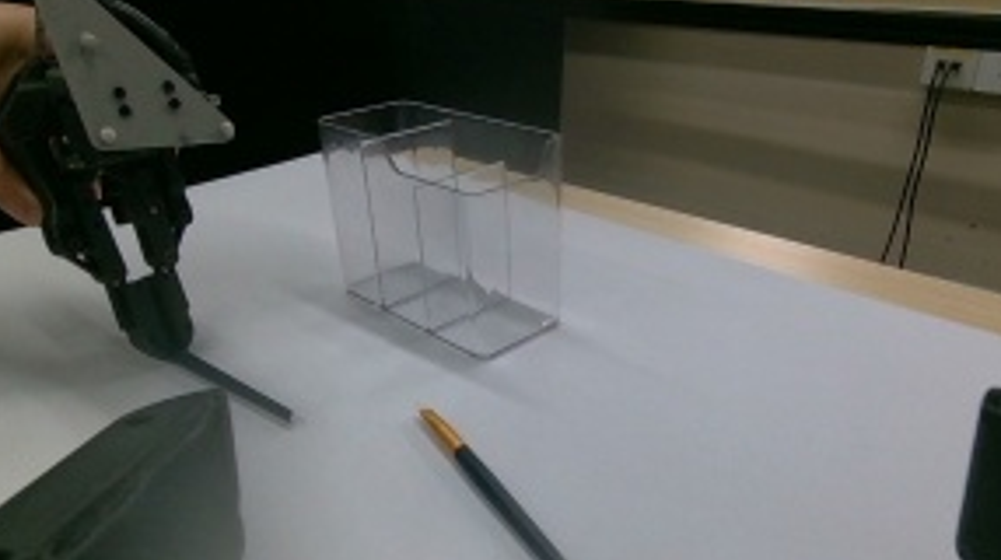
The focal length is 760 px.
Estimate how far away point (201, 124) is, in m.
0.331
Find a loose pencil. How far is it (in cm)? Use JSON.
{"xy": [533, 533], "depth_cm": 26.5}
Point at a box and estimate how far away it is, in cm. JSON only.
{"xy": [442, 229], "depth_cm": 35.5}
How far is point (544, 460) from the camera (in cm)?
30.8
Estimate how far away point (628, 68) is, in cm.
165.6
